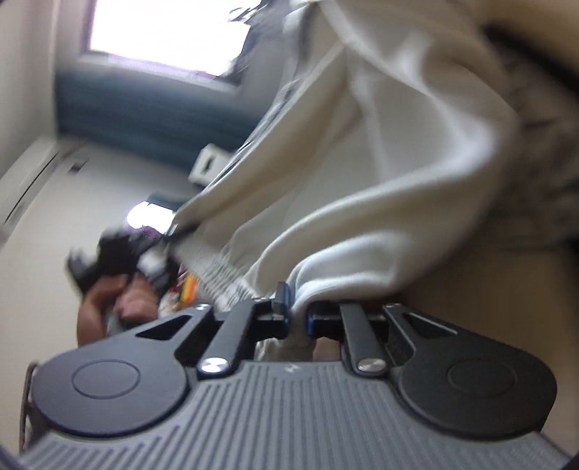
<question>the point at x=185, y=164 vs the point at x=120, y=373, which is further away</question>
<answer>The point at x=185, y=164.</answer>
<question>I'd like to know which is nearer the camera: the point at x=107, y=34 or the point at x=76, y=171.</question>
<answer>The point at x=107, y=34.</answer>
<question>Range to the point at x=189, y=147?</question>
<answer>Around 7 ft.</answer>
<question>Has the point at x=187, y=191 got more than 20 ft of space between it and the camera? Return a boolean.</question>
<answer>False</answer>
<question>What's the z-distance of the point at x=92, y=88 from the camera?</question>
<answer>Around 5 ft.</answer>
<question>I need the actual distance from the point at x=107, y=34 to the point at x=76, y=171, not the on-screen one.</question>
<answer>Around 4 ft.</answer>
